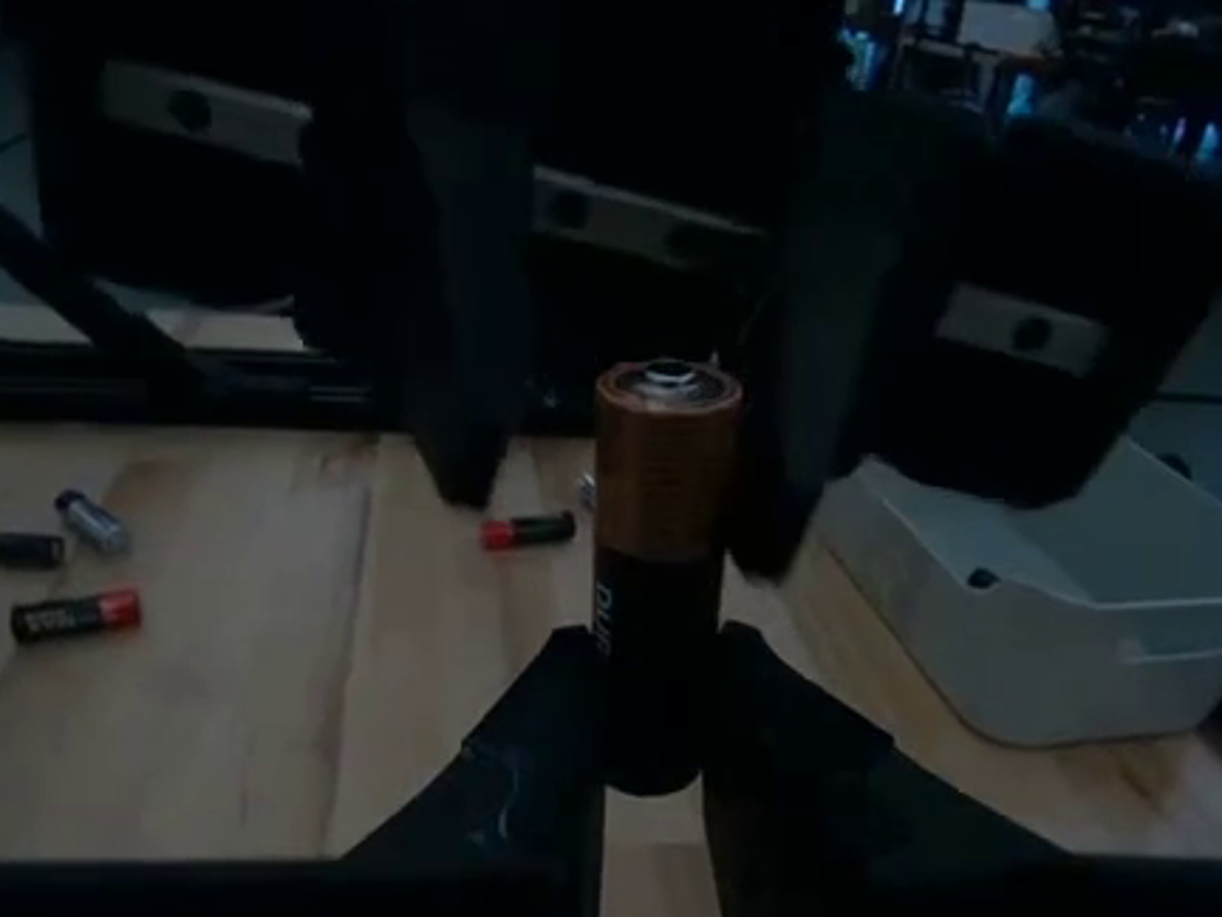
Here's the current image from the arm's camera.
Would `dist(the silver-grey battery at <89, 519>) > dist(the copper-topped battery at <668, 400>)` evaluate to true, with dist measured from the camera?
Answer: yes
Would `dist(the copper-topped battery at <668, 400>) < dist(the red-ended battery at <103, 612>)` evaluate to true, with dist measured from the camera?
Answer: yes
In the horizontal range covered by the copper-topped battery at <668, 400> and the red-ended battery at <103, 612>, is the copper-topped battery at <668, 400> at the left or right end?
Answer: right
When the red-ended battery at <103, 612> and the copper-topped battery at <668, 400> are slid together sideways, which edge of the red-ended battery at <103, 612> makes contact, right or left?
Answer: right
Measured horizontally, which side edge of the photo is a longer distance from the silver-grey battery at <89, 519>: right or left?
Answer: right
